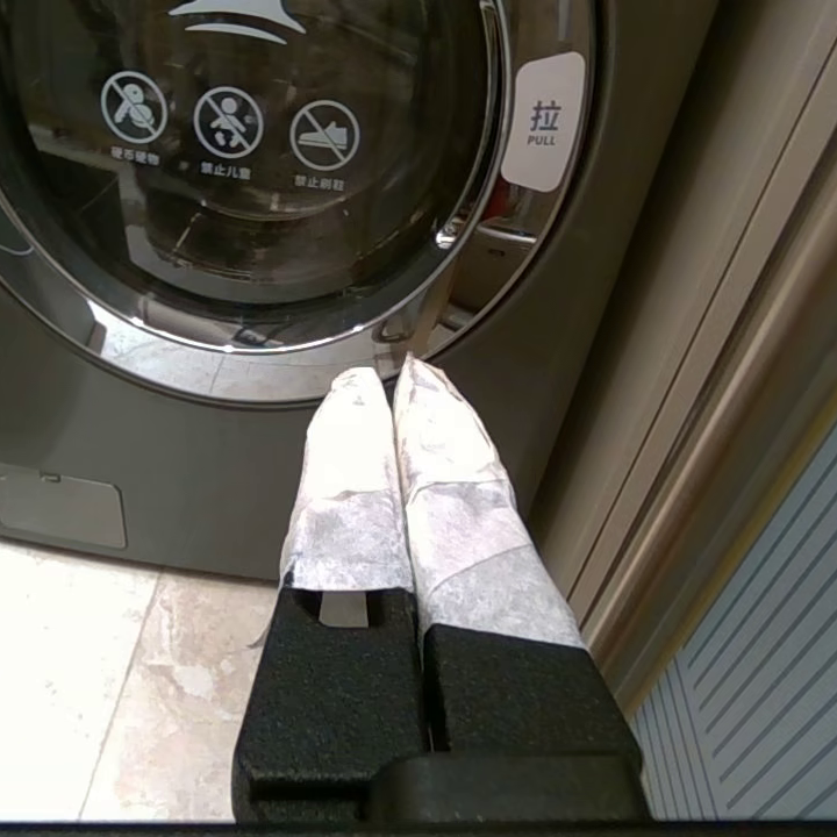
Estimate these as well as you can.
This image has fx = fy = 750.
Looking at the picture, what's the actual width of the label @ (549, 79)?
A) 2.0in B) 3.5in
A) 2.0in
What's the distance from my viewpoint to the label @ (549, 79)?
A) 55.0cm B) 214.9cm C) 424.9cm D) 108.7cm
A) 55.0cm
